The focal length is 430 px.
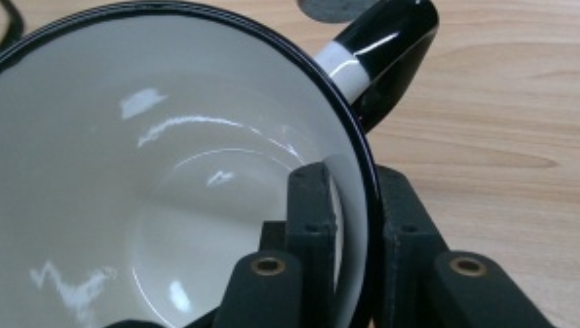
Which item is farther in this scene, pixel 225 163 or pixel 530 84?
pixel 530 84

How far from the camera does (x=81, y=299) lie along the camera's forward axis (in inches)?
4.84

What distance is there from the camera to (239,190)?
14.1cm

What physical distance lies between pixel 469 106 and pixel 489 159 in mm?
29

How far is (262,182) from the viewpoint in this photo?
0.14 meters

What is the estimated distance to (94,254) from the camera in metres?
0.13

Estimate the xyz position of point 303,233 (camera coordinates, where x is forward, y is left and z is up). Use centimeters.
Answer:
(7.4, -0.3, -1.2)

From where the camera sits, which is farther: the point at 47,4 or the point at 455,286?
the point at 47,4

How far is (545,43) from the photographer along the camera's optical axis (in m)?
0.21

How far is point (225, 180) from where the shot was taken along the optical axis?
14.0cm

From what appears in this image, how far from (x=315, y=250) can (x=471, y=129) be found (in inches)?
5.90

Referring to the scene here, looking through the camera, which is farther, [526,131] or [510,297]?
[526,131]

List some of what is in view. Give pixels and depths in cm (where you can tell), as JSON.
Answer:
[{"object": "black handle", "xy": [387, 40]}, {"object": "mug", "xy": [118, 194], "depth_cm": 13.1}]

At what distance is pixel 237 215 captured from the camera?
144mm

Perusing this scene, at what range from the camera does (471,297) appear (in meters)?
0.06

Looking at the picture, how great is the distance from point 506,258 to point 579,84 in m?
0.10

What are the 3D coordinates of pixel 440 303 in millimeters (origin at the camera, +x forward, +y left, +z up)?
(64, -23, -22)

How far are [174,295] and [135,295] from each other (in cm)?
1.2
